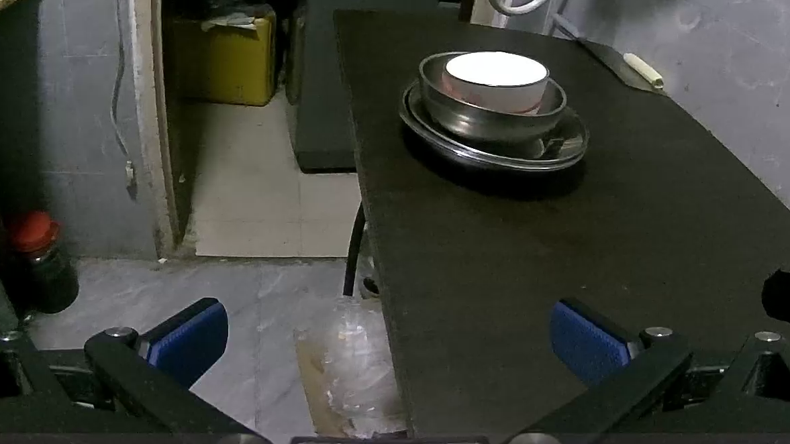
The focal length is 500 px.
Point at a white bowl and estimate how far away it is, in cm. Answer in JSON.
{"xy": [497, 81], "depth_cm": 38.2}
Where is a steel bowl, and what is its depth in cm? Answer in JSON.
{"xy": [474, 123], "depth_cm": 37.8}
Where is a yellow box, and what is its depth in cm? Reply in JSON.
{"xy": [228, 66], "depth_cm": 183.0}
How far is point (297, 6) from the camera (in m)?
1.507
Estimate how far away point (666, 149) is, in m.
0.508
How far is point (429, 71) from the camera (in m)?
0.424
